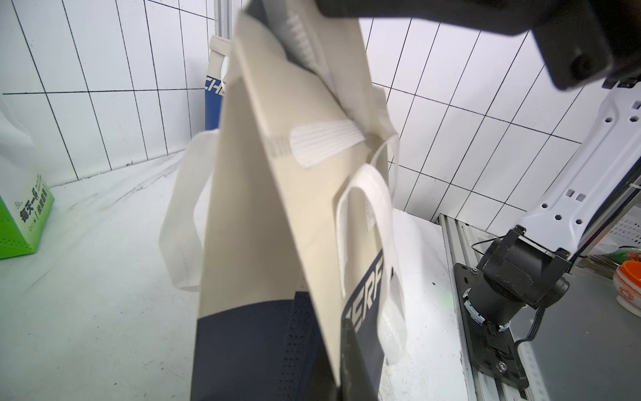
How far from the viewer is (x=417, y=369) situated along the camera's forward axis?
0.28m

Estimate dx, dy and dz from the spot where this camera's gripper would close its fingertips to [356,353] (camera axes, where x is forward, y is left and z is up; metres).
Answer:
(-0.020, -0.008, 0.003)

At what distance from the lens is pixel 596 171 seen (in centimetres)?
26.2

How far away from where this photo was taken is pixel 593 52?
68 mm

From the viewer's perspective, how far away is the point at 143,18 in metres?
0.46

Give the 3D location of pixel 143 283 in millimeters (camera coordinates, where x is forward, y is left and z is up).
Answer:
(280, 235, -96)

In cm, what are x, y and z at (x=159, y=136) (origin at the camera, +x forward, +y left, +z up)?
(57.2, 43.9, 15.5)

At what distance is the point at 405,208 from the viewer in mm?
657

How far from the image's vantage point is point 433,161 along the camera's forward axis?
1.905 ft

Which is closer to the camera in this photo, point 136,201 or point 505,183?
point 136,201

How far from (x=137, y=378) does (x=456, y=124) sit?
2.168 ft

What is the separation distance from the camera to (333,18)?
0.07m

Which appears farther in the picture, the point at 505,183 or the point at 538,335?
the point at 505,183

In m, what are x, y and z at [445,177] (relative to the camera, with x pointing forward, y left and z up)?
(0.587, -0.297, 0.058)

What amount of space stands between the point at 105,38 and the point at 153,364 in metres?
0.54

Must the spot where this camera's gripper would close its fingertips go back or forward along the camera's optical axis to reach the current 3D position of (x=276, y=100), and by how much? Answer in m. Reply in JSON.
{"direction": "back", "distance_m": 0.033}

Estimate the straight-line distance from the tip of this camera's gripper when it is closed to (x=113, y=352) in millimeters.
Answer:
263

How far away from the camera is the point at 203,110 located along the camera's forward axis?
0.66 m

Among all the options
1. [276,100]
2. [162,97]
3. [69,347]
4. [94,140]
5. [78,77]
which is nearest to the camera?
[276,100]

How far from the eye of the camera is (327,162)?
8.3cm

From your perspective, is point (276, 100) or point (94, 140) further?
point (94, 140)

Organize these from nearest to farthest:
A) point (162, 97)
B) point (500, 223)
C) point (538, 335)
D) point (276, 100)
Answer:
1. point (276, 100)
2. point (538, 335)
3. point (162, 97)
4. point (500, 223)

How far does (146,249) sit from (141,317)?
0.348 ft

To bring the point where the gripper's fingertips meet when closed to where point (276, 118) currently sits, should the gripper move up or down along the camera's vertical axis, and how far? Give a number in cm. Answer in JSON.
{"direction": "up", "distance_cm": 7.2}

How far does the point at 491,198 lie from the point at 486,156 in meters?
0.10

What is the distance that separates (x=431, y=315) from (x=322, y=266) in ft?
1.14

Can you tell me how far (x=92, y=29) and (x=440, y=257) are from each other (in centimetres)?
76.7
